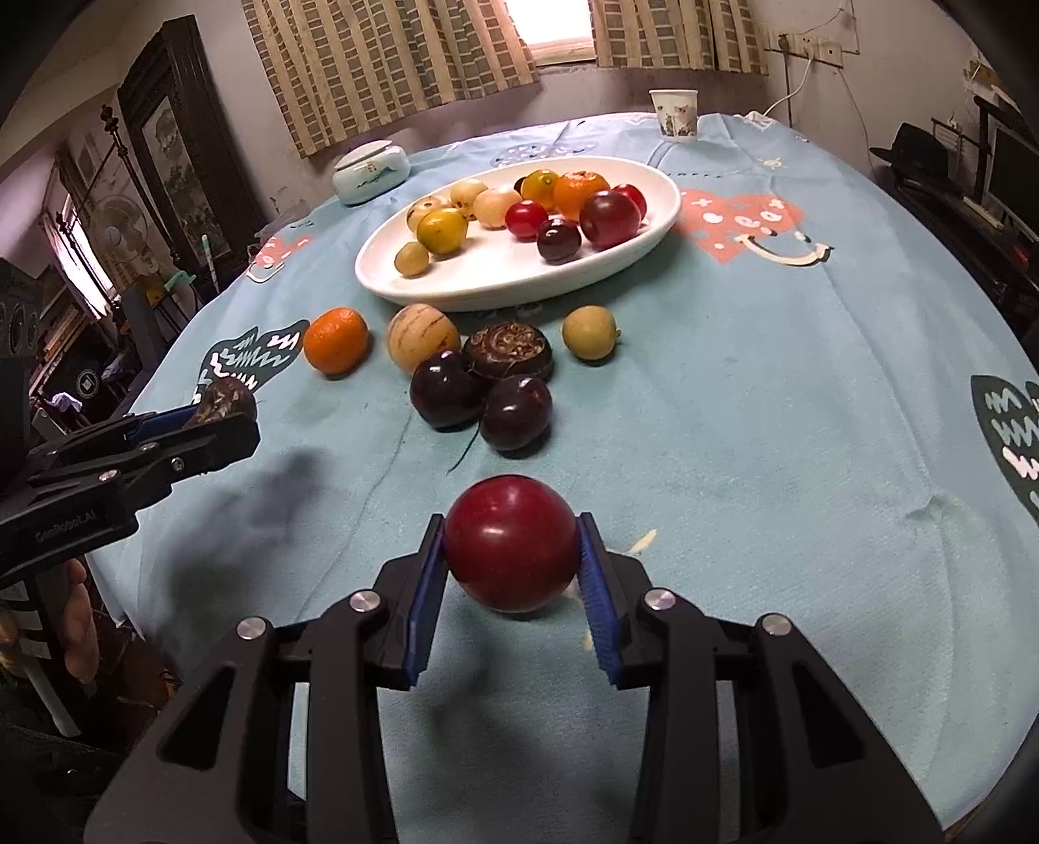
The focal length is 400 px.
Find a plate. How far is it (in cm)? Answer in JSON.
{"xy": [499, 282], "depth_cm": 19.5}
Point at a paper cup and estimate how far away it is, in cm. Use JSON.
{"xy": [676, 104], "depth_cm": 38.5}
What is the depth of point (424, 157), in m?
0.665
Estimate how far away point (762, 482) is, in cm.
12.9
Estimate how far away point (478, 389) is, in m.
0.176
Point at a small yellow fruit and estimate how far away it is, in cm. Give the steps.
Pixel: (589, 329)
Opposite edges: (579, 308), (601, 358)
Span in pixels = sqrt((601 - 579)^2 + (358 - 308)^2) = 55 px
Real span: about 2.6 cm
Depth = focal length * real span / span in pixels = 400 * 2.6 / 55 = 18.9 cm
